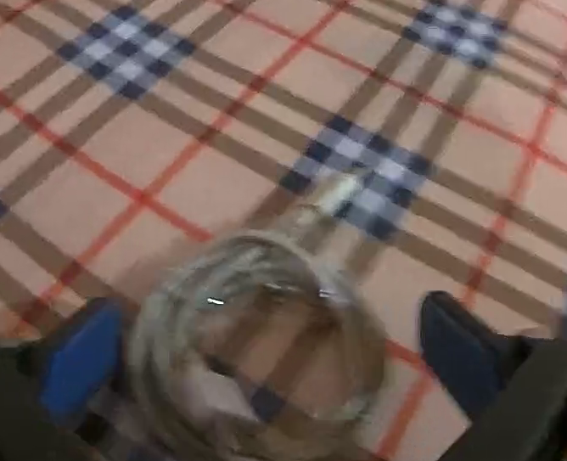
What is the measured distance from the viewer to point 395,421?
15.7 cm

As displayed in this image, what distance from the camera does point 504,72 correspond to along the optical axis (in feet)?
0.791

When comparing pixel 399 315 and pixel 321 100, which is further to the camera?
pixel 321 100

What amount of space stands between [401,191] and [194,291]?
76mm

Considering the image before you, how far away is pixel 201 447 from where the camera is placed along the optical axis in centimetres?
14.1

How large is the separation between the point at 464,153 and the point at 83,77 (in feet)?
0.446

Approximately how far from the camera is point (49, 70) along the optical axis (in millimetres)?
209

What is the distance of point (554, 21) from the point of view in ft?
0.881

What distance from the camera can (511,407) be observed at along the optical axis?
7.4cm

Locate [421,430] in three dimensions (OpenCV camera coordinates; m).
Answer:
(0.035, 0.052, 0.156)

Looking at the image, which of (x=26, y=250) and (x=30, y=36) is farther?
(x=30, y=36)

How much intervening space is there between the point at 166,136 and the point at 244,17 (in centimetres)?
7.1

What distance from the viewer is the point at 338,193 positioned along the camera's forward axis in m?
0.197

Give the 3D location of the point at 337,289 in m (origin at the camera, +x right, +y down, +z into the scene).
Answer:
(0.014, 0.016, 0.166)

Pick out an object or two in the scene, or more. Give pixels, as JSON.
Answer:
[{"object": "coiled cable", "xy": [264, 337]}]

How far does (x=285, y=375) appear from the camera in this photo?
0.161 m

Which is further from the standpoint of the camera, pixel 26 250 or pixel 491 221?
pixel 491 221

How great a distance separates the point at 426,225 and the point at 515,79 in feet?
0.293
